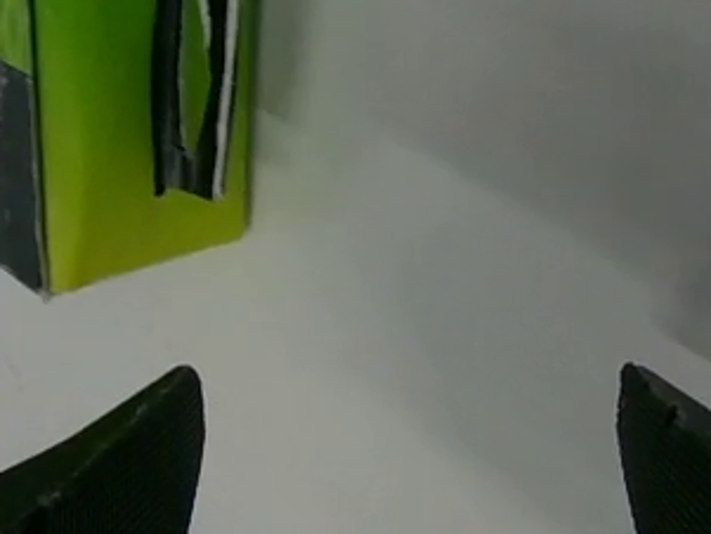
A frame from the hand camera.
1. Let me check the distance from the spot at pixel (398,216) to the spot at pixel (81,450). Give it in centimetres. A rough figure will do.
Around 10 cm, point to point.
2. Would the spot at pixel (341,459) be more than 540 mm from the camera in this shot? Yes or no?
no
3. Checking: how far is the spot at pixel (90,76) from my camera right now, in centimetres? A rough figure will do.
The camera is 18 cm from the spot at pixel (90,76).
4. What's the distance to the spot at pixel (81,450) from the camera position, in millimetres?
The depth is 110 mm.
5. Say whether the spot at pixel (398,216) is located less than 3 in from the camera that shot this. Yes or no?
no
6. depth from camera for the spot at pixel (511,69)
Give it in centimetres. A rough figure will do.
The camera is 17 cm from the spot at pixel (511,69).
